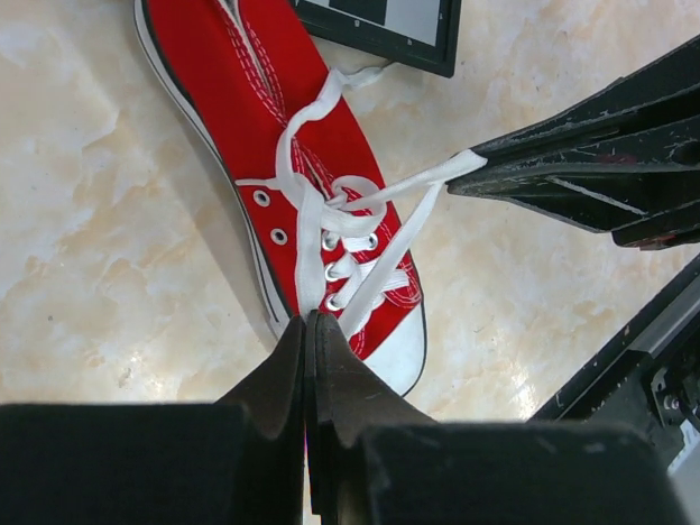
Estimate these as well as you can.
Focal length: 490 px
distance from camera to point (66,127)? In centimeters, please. From where the picture was taken, point (66,127) is about 21.0 cm away.
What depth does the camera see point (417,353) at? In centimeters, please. In camera coordinates, point (417,353) has a depth of 29.0 cm.
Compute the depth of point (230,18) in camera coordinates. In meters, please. Point (230,18) lies at roughly 0.171 m from the camera.
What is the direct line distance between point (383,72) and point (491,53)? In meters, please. Measured point to point, point (383,72) and point (491,53) are 0.095 m apart.
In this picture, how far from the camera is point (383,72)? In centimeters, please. From the viewpoint of this photo, point (383,72) is 29.4 cm away.
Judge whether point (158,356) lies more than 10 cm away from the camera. yes
